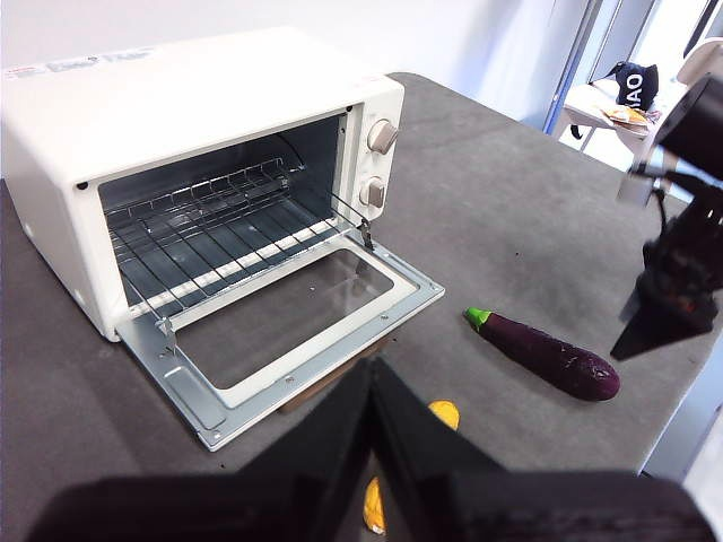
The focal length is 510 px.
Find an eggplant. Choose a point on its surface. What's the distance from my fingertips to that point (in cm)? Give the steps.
Where the fingertips would meet: pixel (373, 394), depth ≈ 12.3 cm
Eggplant: pixel (548, 353), depth ≈ 53.0 cm
Forward = object depth - fingertip depth = 53.0 - 12.3 = 40.7 cm
Right of the fingertips ≈ 18.3 cm
Down from the fingertips ≈ 5.5 cm
Distance = √(forward² + right² + down²) = √(40.7² + 18.3² + 5.5²) = 45.0 cm
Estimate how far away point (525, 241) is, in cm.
73.1
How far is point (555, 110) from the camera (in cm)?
138.1
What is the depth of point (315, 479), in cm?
7.1
